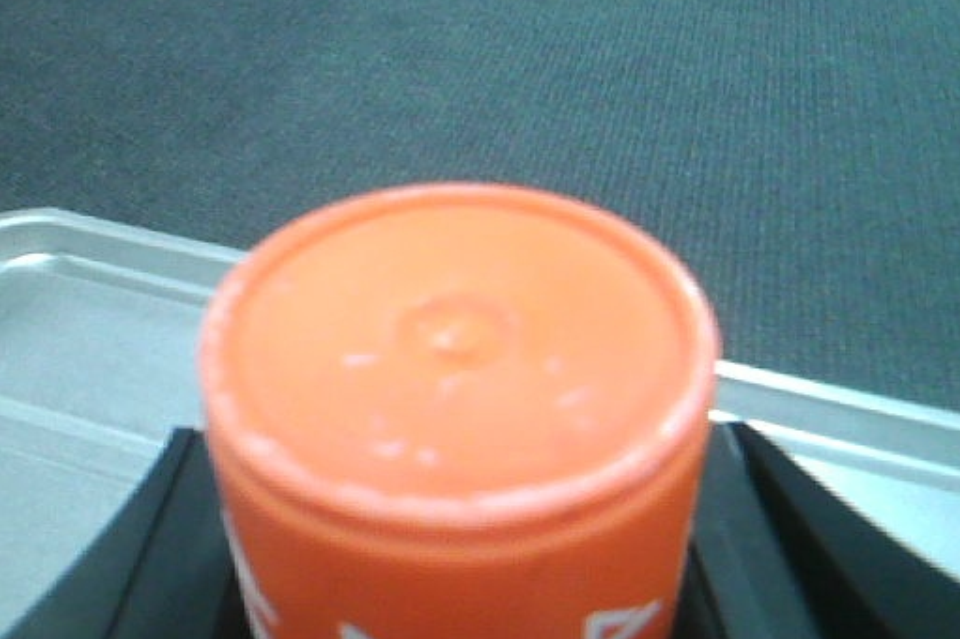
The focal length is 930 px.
Would moving the gripper 10 cm in its pointing direction leave it still before the shallow silver tray? Nope.
In order to align with the shallow silver tray, should the arm translate left or right? The answer is left.
